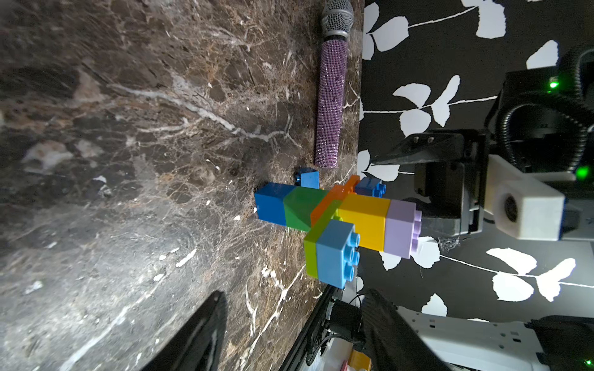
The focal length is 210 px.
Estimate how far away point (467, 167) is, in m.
0.196
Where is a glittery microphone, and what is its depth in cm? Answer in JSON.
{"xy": [337, 16], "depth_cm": 30.3}
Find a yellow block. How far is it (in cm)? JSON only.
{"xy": [362, 210], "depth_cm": 18.0}
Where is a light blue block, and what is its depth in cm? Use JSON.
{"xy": [337, 244], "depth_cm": 14.5}
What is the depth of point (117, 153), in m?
0.123
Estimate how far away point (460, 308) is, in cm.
63.5
